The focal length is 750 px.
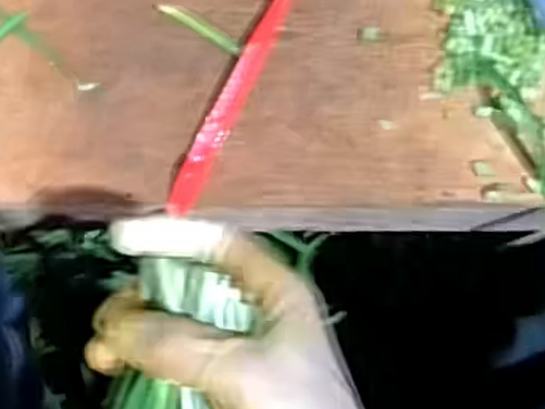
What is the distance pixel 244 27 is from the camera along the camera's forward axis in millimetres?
455

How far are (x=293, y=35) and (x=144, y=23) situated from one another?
0.295 feet

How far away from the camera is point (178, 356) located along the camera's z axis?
0.271 m

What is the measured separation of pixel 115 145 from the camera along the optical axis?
43.0 centimetres

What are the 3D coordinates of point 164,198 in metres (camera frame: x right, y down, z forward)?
(-0.063, -0.003, 0.425)

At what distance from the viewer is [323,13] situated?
0.466 m

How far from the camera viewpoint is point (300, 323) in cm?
30.1

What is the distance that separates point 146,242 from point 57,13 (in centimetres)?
20.2

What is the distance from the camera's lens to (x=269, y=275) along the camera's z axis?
1.008 feet

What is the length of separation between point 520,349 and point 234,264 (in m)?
0.228

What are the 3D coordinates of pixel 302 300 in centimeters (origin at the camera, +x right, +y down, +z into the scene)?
(1.0, 3.9, 31.0)

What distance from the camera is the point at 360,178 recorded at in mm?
449

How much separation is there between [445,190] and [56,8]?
0.255m

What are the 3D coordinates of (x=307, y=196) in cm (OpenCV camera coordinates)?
(1.7, -0.5, 44.4)

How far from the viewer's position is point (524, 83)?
0.477 metres

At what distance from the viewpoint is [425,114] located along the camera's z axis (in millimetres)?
465
